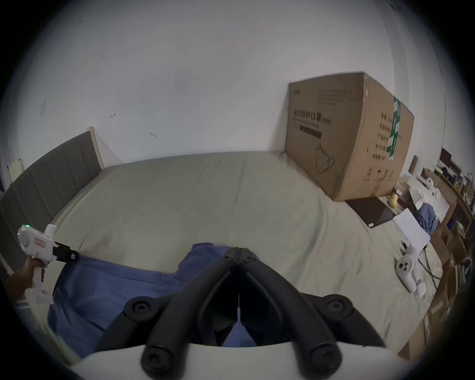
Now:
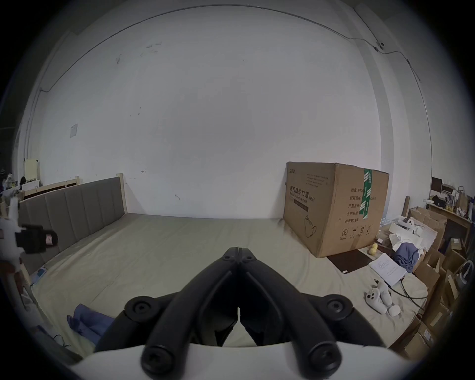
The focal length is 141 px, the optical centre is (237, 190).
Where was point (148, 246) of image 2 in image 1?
[116, 200]
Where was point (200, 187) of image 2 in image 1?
[179, 118]
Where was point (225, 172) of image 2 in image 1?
[209, 94]
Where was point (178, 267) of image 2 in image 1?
[144, 223]
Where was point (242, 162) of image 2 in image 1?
[230, 81]
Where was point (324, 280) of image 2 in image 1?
[350, 236]
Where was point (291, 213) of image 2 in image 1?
[295, 144]
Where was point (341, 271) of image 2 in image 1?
[367, 223]
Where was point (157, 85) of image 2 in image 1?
out of view
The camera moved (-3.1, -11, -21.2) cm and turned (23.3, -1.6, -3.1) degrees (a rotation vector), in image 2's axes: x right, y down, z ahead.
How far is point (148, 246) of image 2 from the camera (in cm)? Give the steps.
Same point in image 1: (116, 200)
Lens distortion: too large to triangulate
Depth ≈ 64.9 cm
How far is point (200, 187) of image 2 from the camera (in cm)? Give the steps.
Same point in image 1: (179, 118)
Lens distortion: too large to triangulate
Depth ≈ 112.4 cm
